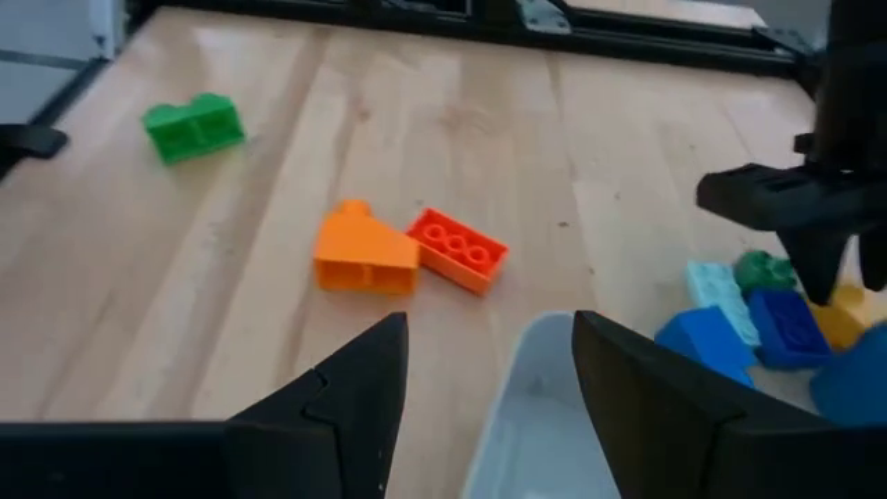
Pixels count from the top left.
The blue brick at 697,334 lies to the gripper's right.
For the jaws to point directly at the blue brick at 697,334, the camera frame direction is down.
The axial distance from the jaws to the blue brick at 697,334 is thirteen centimetres.
